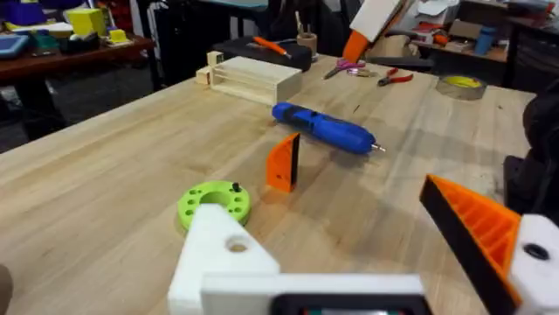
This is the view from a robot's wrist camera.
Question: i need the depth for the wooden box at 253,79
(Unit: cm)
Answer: ~69.5 centimeters.

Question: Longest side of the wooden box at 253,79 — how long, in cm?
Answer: ~21.2 centimeters.

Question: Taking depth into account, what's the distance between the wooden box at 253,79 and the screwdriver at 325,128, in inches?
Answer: ~9.5 inches.

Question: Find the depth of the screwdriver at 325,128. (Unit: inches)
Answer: ~21.1 inches.

